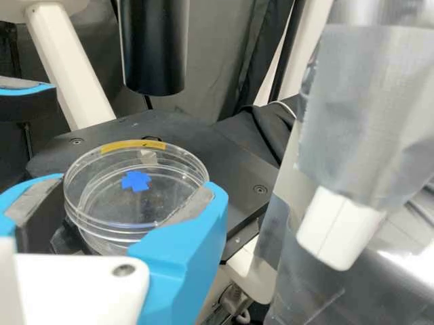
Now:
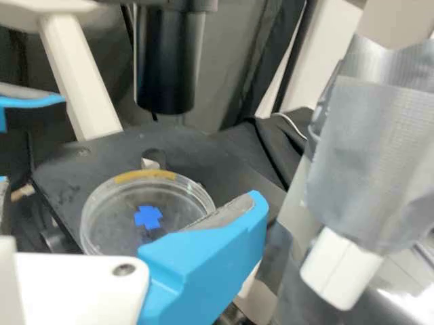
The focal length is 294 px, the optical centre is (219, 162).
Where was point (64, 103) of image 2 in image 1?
[54, 90]
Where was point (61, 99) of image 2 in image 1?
[50, 87]
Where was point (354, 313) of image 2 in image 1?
[356, 278]
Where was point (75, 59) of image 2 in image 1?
[64, 49]
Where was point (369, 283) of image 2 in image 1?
[369, 244]
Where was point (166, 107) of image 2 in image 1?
[156, 86]
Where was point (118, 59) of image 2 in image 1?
[111, 54]
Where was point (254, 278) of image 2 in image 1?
[253, 255]
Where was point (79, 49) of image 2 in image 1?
[67, 39]
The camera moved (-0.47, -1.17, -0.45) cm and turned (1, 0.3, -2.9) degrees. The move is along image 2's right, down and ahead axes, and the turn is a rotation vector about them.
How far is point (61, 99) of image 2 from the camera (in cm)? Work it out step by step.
Same point in image 1: (50, 87)
Lens distortion: small
Without the rotation = (50, 87) rotated by (-1, -0.3, 2.9) degrees = (53, 84)
Parallax in y = 84 - 99 = -15 px
Pixels from centre = 84 - 162 = -78 px
Depth = (focal length × move down - pixels from centre × move ahead) / parallax = (294 × (-1.17) - (-78) × (-0.45)) / (-15) = (-343.98 - 35.1) / (-15) = -379.08 / (-15) = 25.3 cm
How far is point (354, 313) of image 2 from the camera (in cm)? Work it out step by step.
Same point in image 1: (356, 278)
Lens distortion: small
Without the rotation = (356, 278) rotated by (-1, -0.3, 2.9) degrees = (349, 290)
Parallax in y = 290 - 313 = -23 px
Pixels from centre = 290 - 162 = 128 px
Depth = (focal length × move down - pixels from centre × move ahead) / parallax = (294 × (-1.17) - 128 × (-0.45)) / (-23) = (-343.98 - (-57.6)) / (-23) = -286.38 / (-23) = 12.5 cm
